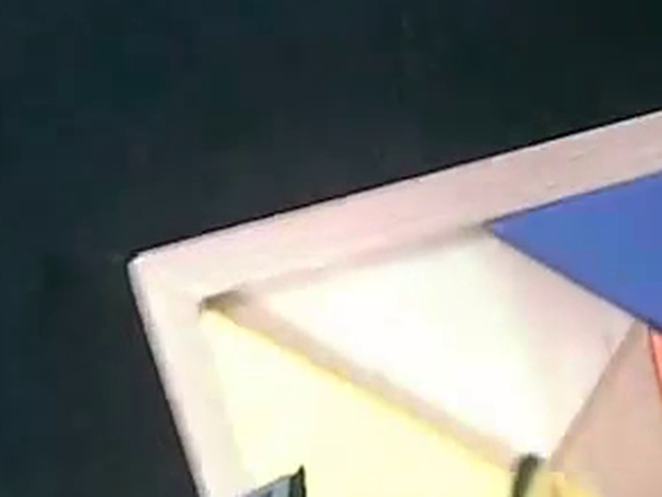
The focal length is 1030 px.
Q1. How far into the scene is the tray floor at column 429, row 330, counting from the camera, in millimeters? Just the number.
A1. 185

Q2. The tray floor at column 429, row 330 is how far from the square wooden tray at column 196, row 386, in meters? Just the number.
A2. 0.043

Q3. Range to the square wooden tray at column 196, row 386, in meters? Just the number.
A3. 0.183

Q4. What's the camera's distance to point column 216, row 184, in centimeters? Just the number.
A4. 18.7

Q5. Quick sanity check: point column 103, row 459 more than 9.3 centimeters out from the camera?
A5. Yes.

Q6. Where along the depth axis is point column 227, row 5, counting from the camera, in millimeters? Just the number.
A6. 186

